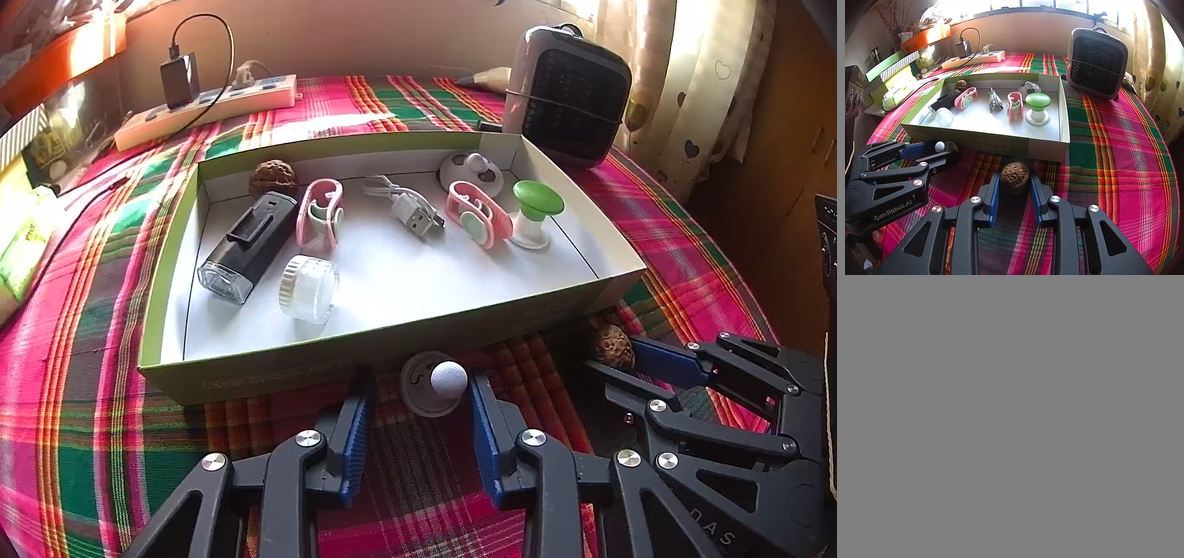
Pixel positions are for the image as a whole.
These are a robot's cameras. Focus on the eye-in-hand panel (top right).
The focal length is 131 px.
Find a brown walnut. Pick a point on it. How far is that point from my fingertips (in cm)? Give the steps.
Where the fingertips would meet: at (1014, 177), depth ≈ 12.9 cm
Brown walnut: at (1015, 177), depth ≈ 10.3 cm
Ahead = object depth − fingertip depth = 10.3 − 12.9 = -2.6 cm
Right of the fingertips ≈ 0.0 cm
Down from the fingertips ≈ -0.8 cm
Distance = √(ahead² + right² + down²) = √((-2.6)² + 0.0² + (-0.8)²) = 2.7 cm
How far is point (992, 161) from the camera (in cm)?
14.4
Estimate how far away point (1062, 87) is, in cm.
16.6
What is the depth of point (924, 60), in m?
0.417
